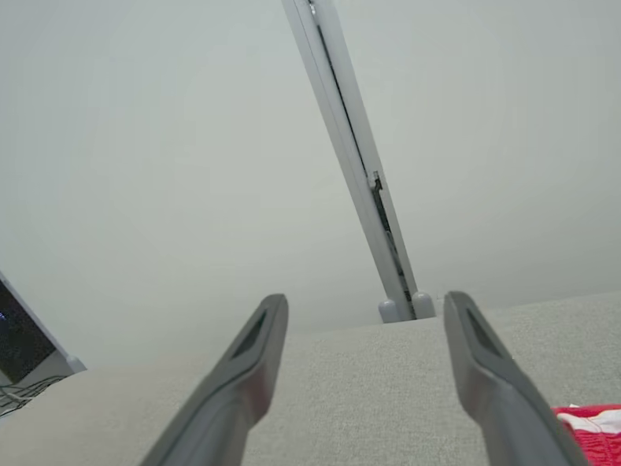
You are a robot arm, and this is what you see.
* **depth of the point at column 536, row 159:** 58.7 centimetres
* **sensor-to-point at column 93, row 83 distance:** 77.1 centimetres
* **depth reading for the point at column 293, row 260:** 81.1 centimetres
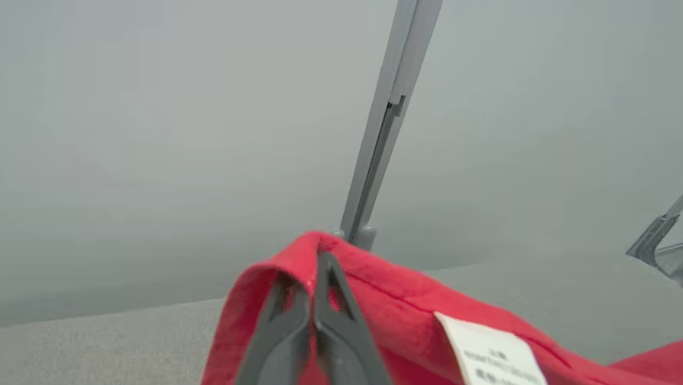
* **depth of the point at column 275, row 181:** 60.1 centimetres
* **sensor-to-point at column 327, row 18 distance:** 48.1 centimetres
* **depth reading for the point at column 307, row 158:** 59.7 centimetres
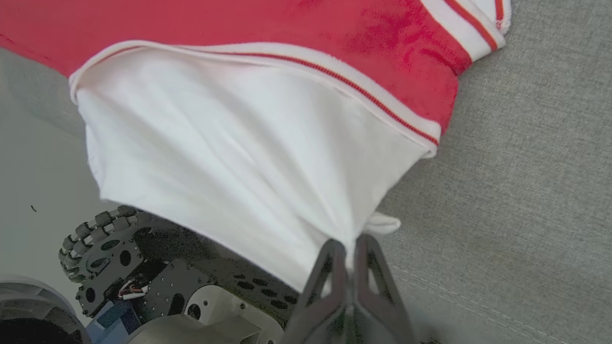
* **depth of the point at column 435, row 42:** 17.8 centimetres
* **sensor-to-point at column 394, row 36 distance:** 17.7 centimetres
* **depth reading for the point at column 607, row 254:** 15.0 centimetres
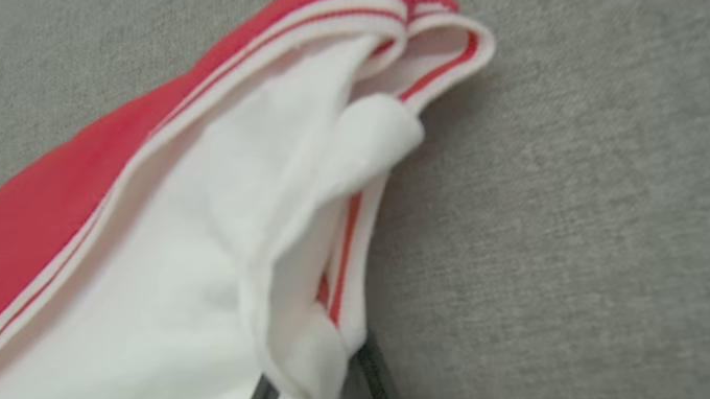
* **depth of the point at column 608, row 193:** 8.6 centimetres
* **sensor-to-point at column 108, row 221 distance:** 11.0 centimetres
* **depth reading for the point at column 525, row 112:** 9.7 centimetres
